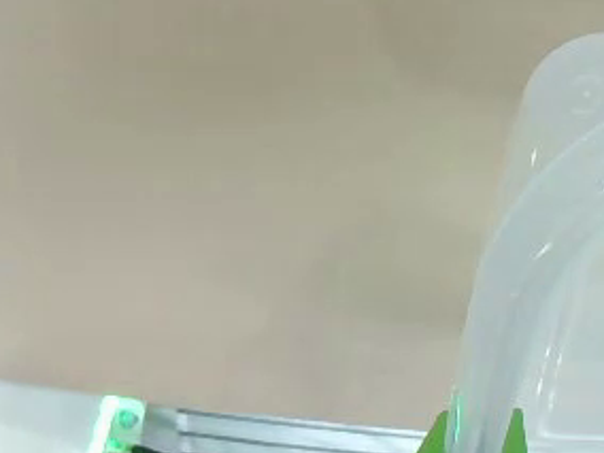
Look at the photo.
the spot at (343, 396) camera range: 16.3 inches
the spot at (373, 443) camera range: 25.9 inches
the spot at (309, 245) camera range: 14.2 inches
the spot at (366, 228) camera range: 13.8 inches
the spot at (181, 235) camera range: 14.3 inches
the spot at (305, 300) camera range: 14.9 inches
